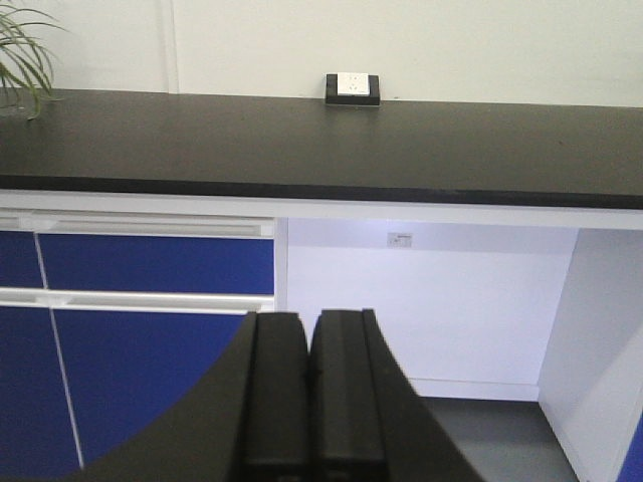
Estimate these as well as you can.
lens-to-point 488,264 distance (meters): 1.22
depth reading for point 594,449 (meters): 1.08
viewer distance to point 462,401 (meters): 1.41
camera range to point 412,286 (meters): 1.25
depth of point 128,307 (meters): 0.88
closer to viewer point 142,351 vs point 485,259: point 142,351
